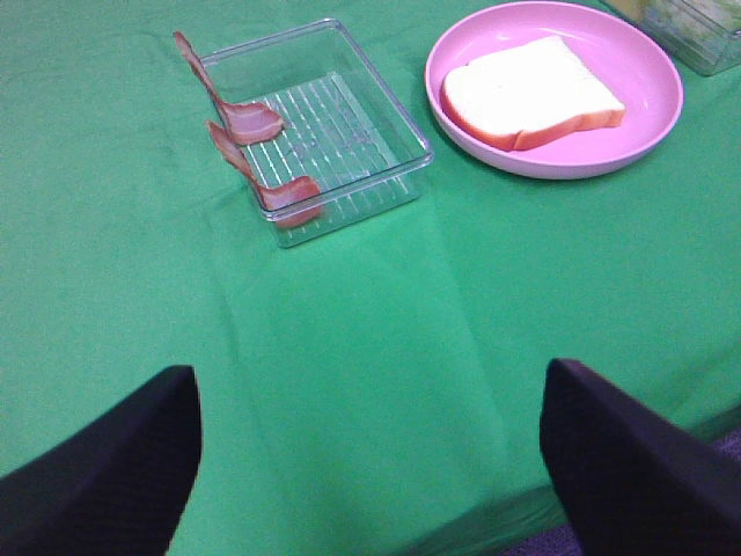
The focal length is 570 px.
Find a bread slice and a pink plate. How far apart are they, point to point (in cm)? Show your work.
Bread slice: at (521, 97), depth ≈ 47.3 cm
Pink plate: at (629, 63), depth ≈ 51.7 cm
Offset in the image plane ≈ 11.5 cm
Depth offset = 51.7 - 47.3 = 4.4 cm
Straight-line distance = √(offset in the image plane² + depth offset²) = √(11.5² + 4.4²) = 12.3 cm
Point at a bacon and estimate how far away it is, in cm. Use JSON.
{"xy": [302, 188], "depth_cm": 45.3}
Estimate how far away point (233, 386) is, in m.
0.366
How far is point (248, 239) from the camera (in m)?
0.433
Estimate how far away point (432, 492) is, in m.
0.327
